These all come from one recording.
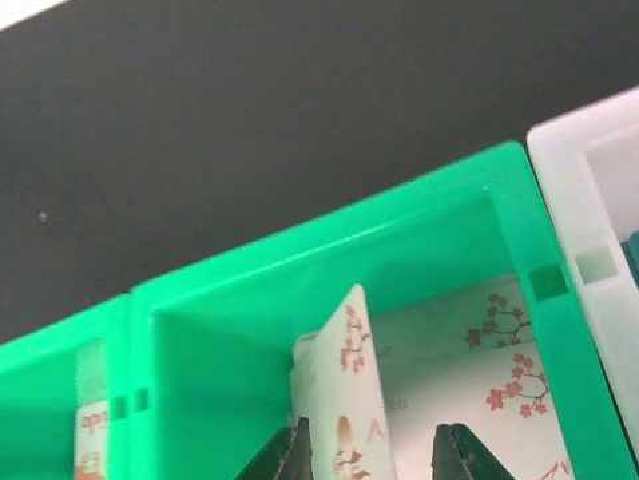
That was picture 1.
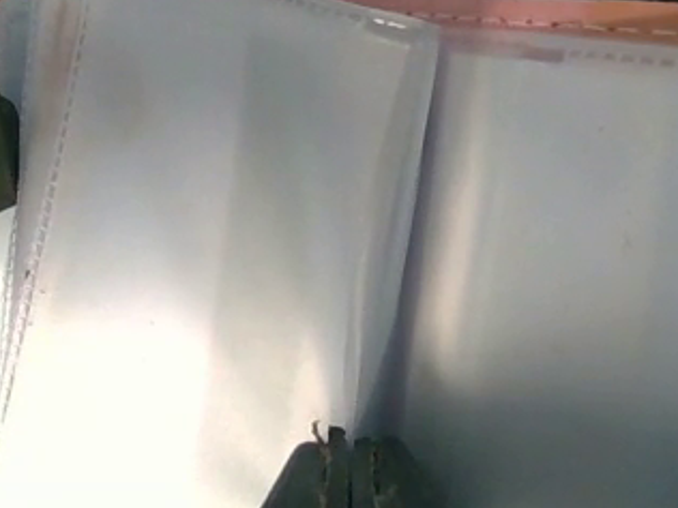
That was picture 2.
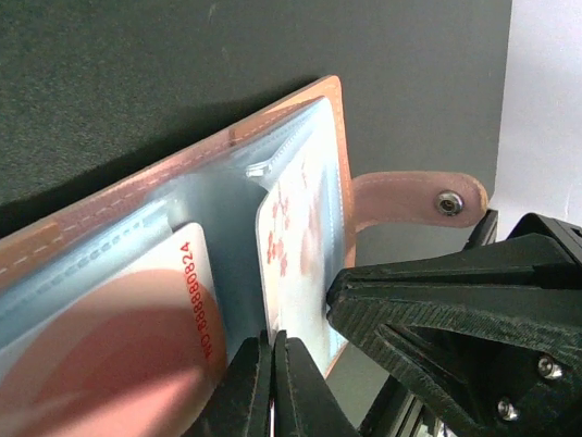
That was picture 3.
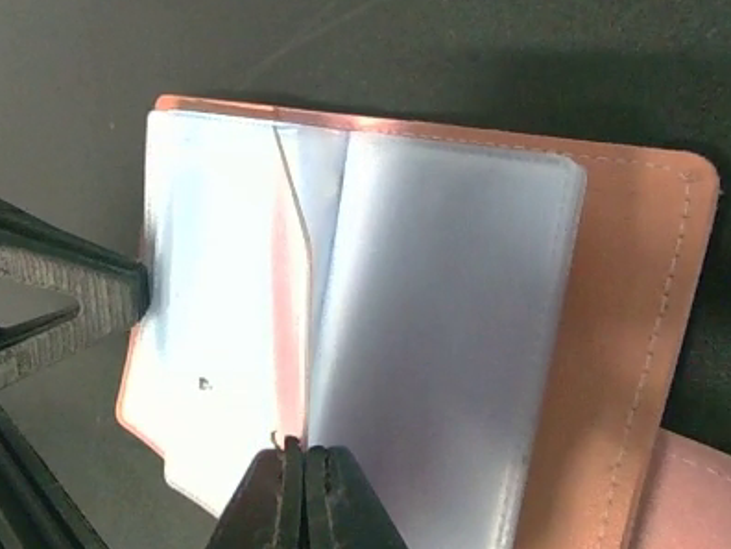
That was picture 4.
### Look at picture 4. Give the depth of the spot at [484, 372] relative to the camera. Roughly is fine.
About 0.12 meters.

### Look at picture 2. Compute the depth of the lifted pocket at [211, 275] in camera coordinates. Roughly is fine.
The camera is 0.10 meters from the lifted pocket at [211, 275].

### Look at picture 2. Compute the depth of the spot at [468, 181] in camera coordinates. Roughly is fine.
The camera is 0.08 meters from the spot at [468, 181].

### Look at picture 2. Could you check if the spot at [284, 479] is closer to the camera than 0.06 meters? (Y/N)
N

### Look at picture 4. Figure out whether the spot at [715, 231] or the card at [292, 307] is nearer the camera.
The spot at [715, 231] is nearer the lens.

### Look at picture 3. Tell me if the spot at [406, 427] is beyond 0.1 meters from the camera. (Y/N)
Y

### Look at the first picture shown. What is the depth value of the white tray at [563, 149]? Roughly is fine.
The white tray at [563, 149] sits about 0.11 meters away.

